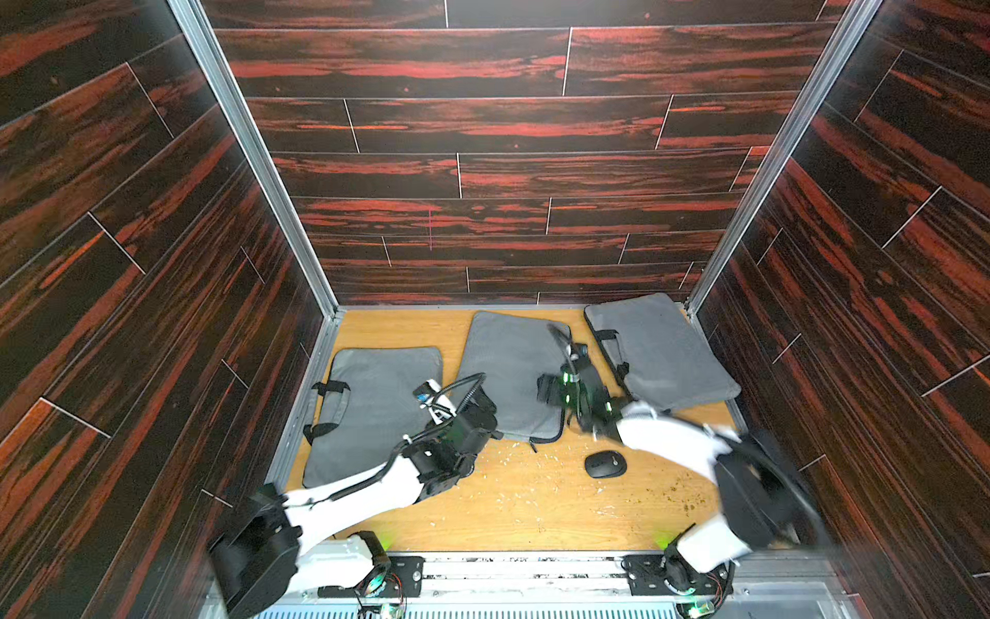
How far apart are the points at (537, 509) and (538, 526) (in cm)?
3.5
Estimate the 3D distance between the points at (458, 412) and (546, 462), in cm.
38.4
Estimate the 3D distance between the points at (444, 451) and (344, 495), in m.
0.181
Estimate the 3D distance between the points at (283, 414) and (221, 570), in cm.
62.8
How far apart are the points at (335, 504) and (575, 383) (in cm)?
43.0
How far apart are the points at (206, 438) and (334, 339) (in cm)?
49.0
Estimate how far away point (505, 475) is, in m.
0.880
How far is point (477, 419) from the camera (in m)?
0.613
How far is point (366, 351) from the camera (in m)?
1.059
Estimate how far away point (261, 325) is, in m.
0.891
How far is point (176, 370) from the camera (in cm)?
65.7
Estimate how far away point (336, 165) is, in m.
0.888
